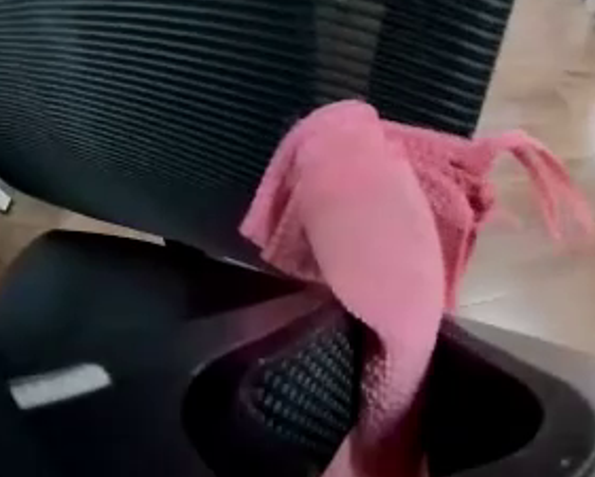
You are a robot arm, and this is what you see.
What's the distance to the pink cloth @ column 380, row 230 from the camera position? 3.3 in from the camera.
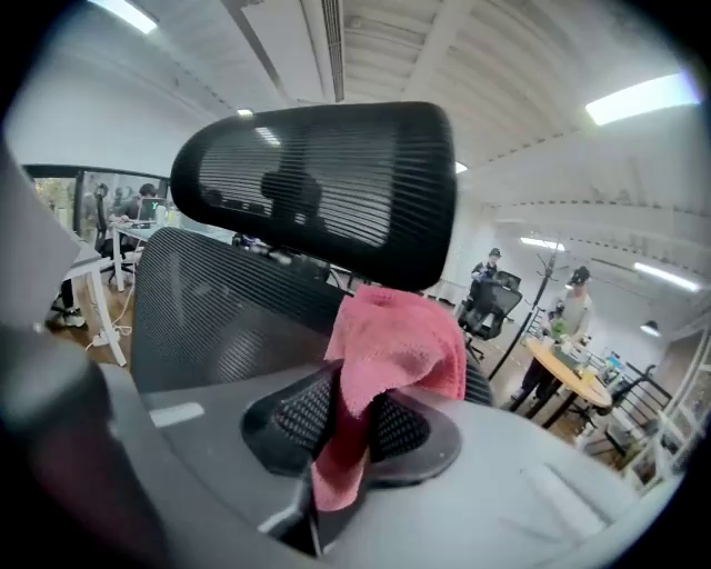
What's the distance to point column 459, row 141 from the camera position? 69.8 in from the camera.
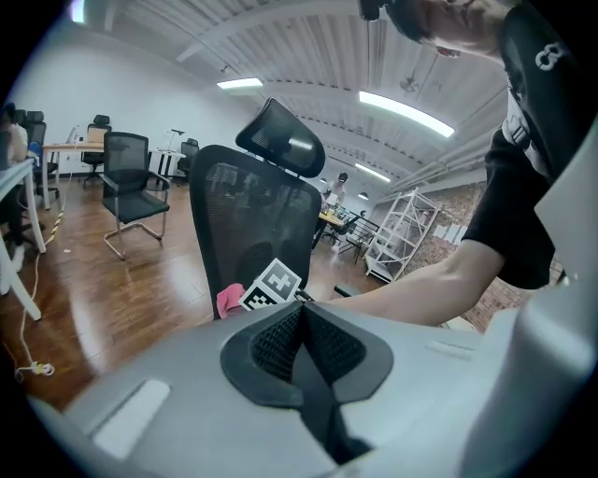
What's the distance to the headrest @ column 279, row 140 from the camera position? 13.9 in from the camera.
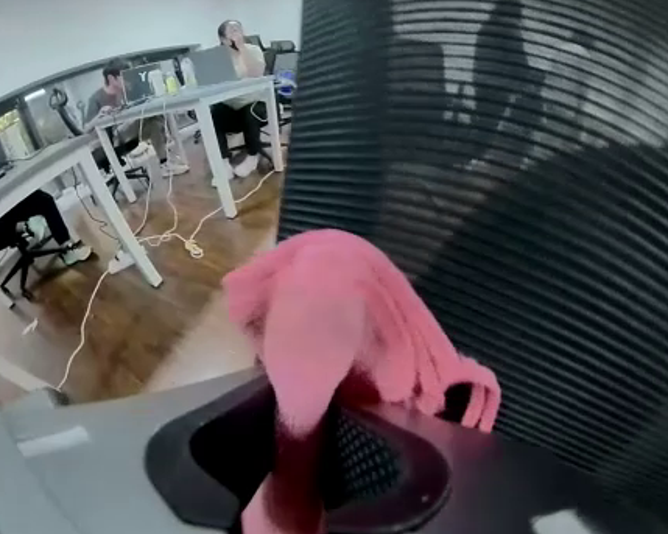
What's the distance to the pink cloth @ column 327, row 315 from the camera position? 3.4 in from the camera.
